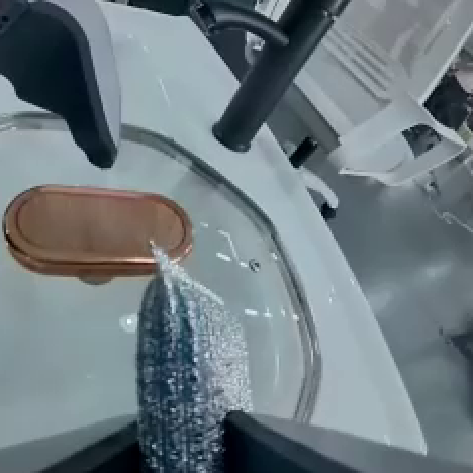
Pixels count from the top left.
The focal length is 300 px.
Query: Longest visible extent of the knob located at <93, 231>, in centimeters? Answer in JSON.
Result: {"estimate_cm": 7.3}
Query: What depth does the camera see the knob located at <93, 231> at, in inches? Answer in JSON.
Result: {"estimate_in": 4.4}
